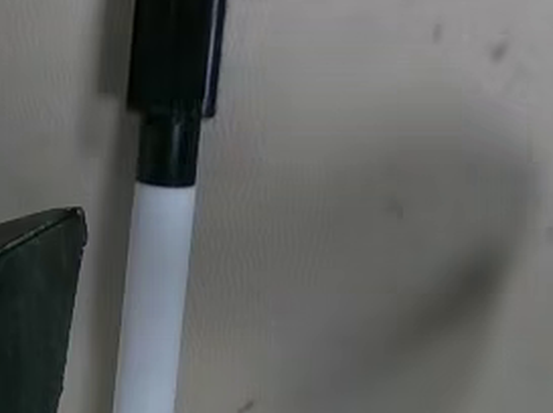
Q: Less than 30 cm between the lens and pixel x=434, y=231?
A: Yep.
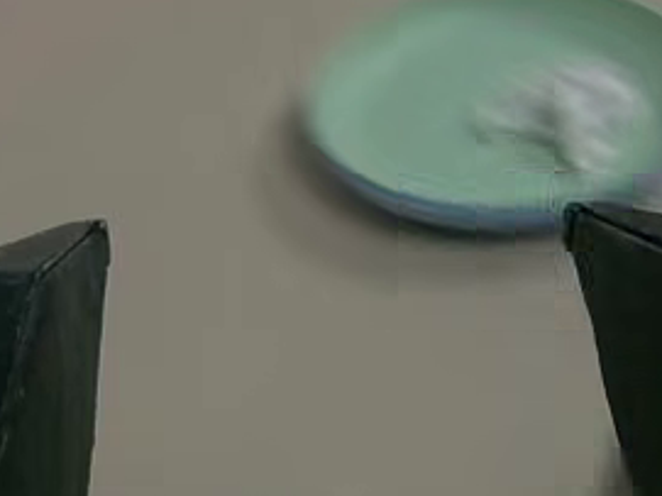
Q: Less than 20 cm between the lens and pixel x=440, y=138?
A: Nope.
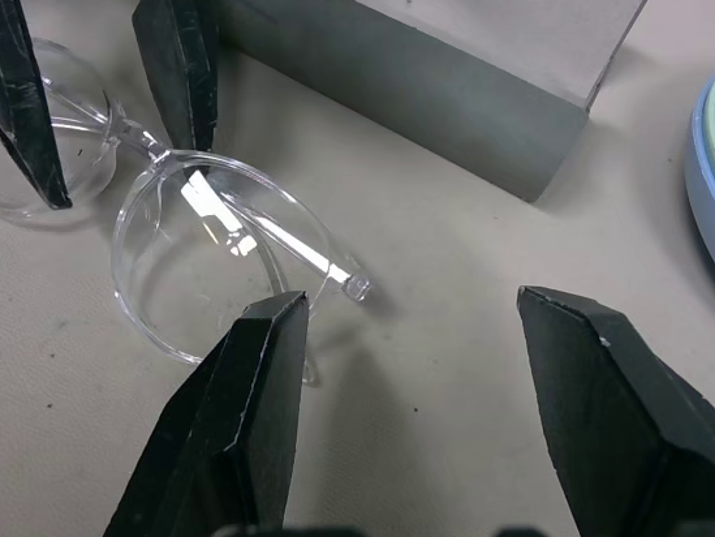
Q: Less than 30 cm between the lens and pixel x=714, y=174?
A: Yep.
